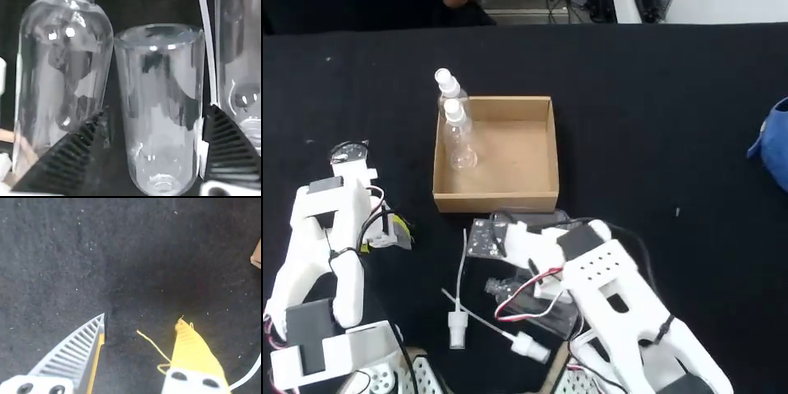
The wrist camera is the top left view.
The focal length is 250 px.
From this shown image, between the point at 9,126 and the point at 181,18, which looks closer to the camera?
the point at 181,18

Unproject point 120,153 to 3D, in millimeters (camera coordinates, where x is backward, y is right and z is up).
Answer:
(-176, -7, -38)

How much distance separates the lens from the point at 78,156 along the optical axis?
100 mm

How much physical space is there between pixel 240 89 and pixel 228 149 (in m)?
0.062

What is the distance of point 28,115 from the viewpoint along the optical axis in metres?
0.146

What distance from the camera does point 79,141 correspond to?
0.107 metres

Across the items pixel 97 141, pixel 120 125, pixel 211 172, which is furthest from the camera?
pixel 120 125

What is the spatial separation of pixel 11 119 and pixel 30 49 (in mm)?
52

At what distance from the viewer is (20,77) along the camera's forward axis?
0.139 m

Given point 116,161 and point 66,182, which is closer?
point 66,182

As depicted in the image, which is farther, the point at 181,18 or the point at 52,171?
the point at 181,18

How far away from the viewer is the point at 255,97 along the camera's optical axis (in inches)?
5.69

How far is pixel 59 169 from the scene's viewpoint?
93 mm

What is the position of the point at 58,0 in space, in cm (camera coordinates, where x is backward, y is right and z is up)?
(-12.1, -3.5, 4.8)

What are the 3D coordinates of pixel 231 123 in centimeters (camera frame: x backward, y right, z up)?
(-10.9, 4.4, -1.1)

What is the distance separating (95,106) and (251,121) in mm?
91

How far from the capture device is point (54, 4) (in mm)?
121

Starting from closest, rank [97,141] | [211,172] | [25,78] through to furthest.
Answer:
[211,172] < [97,141] < [25,78]

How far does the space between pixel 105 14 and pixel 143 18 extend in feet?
0.066

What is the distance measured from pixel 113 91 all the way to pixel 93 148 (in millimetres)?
58

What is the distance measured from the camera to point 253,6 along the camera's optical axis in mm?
126

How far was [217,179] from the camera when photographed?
0.085m

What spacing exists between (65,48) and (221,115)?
8.3cm
